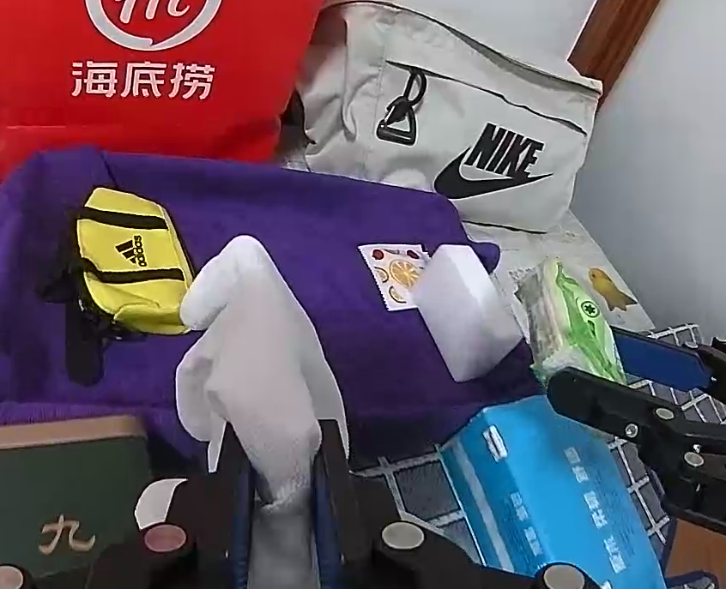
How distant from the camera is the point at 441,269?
36.1 cm

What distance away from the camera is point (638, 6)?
0.580 meters

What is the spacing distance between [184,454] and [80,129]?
238 millimetres

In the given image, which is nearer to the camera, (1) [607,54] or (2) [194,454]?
(2) [194,454]

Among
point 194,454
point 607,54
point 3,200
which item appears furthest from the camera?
point 607,54

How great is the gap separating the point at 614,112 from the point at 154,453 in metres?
0.737

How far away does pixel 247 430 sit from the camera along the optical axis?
10.7 cm

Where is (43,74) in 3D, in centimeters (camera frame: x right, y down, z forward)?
(-19.9, -14.5, 27.0)

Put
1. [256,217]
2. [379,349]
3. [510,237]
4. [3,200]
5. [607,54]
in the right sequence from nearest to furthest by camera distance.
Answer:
[3,200]
[379,349]
[256,217]
[510,237]
[607,54]

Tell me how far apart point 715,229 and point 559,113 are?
296mm

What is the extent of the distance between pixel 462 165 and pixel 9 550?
0.421 meters

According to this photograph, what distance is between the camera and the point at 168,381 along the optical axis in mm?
269

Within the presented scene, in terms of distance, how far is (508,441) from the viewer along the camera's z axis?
0.270m

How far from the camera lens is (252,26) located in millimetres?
309

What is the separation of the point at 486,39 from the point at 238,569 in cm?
45.8

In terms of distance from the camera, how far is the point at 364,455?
0.286 metres

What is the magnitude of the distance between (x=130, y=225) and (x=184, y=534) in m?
0.267

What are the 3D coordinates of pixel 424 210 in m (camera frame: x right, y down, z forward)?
(0.053, -0.070, 0.441)

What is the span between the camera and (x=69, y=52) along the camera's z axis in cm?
26.7

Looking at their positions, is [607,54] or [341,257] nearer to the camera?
[341,257]

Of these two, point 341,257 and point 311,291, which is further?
point 341,257

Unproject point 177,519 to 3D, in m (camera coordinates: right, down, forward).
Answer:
(-0.031, 0.039, 0.080)

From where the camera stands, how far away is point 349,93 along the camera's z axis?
0.409m
